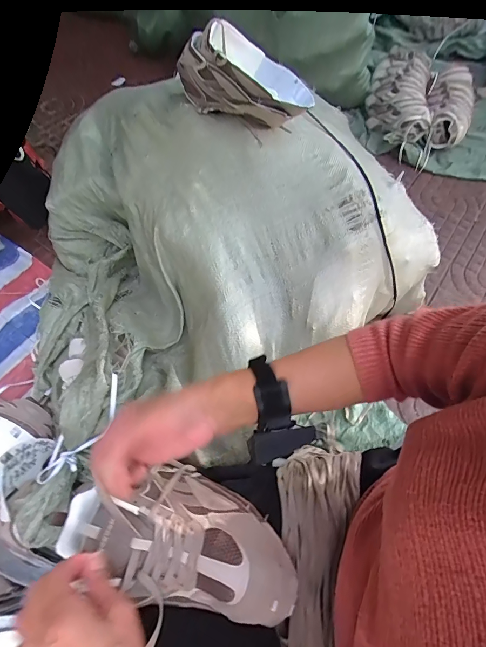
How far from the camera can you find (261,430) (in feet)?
1.201

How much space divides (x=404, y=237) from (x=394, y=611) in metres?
0.647

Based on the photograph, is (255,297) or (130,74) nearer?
(255,297)

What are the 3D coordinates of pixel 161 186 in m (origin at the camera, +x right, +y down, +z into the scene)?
(-0.152, -0.258, 0.658)

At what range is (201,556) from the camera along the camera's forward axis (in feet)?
1.185

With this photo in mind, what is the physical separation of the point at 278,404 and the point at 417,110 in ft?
3.764

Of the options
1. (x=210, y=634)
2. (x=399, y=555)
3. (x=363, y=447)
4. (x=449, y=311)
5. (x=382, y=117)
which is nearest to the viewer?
(x=399, y=555)

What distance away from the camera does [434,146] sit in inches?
47.39

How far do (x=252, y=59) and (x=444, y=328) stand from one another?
630mm

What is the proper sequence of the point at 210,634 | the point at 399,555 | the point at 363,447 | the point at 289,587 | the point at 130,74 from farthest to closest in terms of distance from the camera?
the point at 130,74, the point at 363,447, the point at 210,634, the point at 289,587, the point at 399,555

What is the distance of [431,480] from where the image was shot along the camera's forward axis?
231 mm

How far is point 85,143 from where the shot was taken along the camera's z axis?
2.714 ft

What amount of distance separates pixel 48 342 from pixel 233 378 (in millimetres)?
657

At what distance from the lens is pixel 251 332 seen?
0.620 metres

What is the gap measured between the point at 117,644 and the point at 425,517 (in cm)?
24.4

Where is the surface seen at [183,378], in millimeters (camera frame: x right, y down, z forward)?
(-107, 100, 637)

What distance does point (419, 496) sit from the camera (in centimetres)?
23.2

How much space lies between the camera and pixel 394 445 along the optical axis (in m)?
0.798

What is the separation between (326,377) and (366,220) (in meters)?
0.412

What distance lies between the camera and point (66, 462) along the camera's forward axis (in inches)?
24.05

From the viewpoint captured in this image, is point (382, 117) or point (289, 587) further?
point (382, 117)

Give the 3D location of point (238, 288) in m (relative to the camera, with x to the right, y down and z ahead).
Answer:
(-0.008, -0.063, 0.632)

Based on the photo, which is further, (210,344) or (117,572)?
(210,344)
